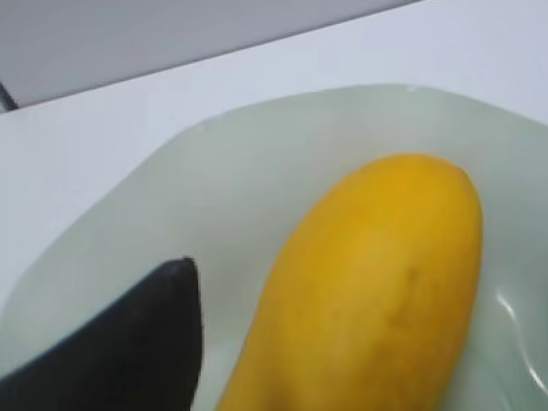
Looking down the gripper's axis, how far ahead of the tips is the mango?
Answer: Roughly 3.6 cm.
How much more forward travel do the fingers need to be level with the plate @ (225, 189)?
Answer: Roughly 9.7 cm.
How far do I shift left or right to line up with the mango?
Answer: Left by 0.9 cm.
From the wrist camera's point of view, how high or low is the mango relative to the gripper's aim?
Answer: Down by 4.7 cm.
